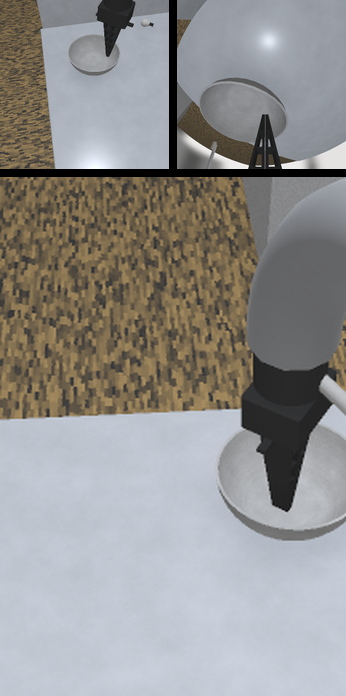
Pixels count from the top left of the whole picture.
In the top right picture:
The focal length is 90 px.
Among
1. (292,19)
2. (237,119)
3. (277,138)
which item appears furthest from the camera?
(277,138)

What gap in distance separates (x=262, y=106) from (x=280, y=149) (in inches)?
11.24

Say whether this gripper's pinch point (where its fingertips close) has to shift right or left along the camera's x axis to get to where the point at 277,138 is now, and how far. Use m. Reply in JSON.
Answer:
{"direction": "right", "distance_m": 0.046}

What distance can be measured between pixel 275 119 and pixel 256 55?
4.74 inches

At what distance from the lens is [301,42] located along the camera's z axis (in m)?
0.11

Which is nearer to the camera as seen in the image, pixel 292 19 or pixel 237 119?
pixel 292 19

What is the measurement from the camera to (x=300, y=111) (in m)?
0.18

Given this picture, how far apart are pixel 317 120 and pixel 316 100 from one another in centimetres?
8.3

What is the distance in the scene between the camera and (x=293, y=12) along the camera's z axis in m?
0.09

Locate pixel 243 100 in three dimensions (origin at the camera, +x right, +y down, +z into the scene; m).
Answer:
(-0.037, 0.033, 0.172)

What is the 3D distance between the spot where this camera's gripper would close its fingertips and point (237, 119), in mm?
95

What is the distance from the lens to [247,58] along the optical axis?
134 millimetres

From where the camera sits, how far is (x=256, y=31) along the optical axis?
0.11 m

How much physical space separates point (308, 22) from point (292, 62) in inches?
2.82

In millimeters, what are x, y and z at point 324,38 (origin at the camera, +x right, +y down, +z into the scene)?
(101, -75, 102)

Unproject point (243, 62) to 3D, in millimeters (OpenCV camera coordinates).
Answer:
(-30, -36, 137)

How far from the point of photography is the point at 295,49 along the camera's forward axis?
0.12 meters

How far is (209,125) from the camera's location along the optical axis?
4.964 feet

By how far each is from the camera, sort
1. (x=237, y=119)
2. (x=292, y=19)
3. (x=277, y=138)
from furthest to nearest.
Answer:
1. (x=277, y=138)
2. (x=237, y=119)
3. (x=292, y=19)

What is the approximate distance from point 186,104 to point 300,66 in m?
1.44

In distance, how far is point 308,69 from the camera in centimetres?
13.2

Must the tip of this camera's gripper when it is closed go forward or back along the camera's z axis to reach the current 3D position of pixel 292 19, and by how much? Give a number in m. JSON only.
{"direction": "back", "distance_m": 0.027}

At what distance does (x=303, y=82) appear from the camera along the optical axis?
0.476 feet

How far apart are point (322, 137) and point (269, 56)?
374 mm
